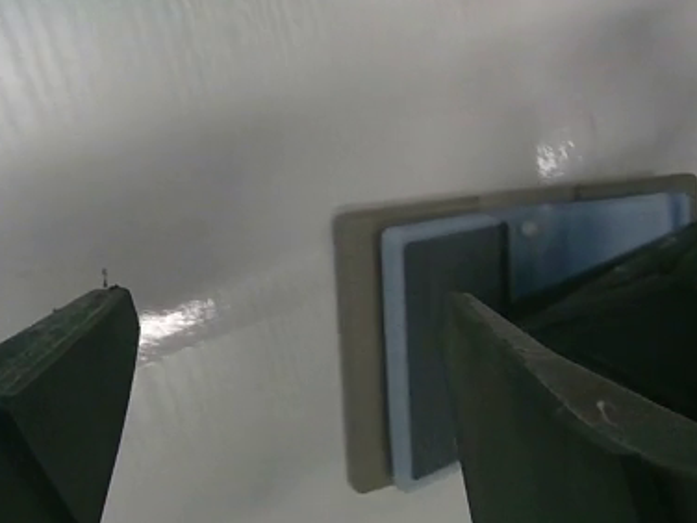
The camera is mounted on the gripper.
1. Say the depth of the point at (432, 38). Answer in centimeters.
25.3 centimeters.
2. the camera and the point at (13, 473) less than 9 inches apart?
Yes.
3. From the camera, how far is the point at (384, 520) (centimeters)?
28.1 centimeters.
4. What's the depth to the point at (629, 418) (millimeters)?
83 millimeters.
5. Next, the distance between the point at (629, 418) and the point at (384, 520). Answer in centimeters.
21.5 centimeters.
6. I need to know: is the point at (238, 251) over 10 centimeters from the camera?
Yes.
